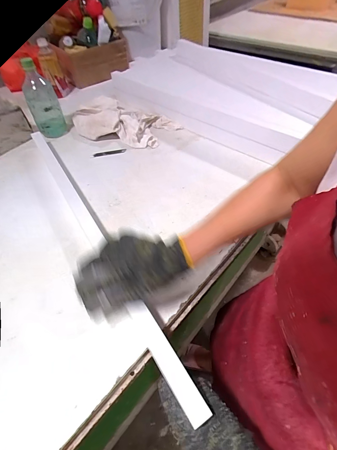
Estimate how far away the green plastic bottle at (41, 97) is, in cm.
81.5
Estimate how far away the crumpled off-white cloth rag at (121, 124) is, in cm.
84.0
